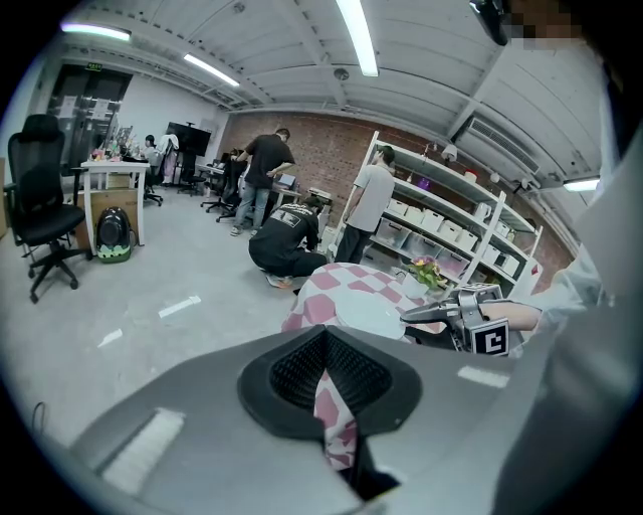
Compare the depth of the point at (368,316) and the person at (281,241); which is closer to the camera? point at (368,316)
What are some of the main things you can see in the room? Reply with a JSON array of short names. ["people", "office chairs", "shelving unit", "storage boxes", "round table", "checked tablecloth", "flowers", "backpack", "ceiling lights", "monitor"]
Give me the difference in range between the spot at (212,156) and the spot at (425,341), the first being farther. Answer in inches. 123.9
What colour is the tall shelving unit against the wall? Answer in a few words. It is white.
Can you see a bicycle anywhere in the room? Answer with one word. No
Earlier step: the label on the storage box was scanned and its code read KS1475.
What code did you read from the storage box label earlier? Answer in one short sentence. The storage box label code was KS1475.
